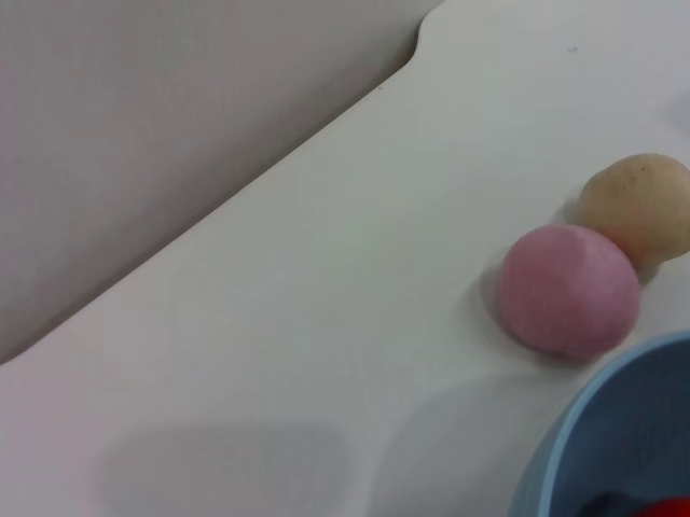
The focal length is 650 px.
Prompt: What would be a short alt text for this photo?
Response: Two rounded objects beside a blue container

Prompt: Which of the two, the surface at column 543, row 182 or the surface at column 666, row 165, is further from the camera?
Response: surface at column 543, row 182

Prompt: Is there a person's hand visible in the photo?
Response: No, there isn't.

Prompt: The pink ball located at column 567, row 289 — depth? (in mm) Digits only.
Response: 288

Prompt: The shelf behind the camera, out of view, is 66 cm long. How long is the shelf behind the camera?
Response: 66 cm

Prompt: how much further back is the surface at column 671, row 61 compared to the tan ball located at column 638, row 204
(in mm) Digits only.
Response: 121

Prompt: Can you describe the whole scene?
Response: A pale white surface runs diagonally across the view, with a grayish area beyond its edge at the upper left. On the right, a pink rounded object and a tan one sit touching or nearly touching. A blue container in the lower right corner holds something red and something dark.

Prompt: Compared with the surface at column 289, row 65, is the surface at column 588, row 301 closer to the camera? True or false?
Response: true

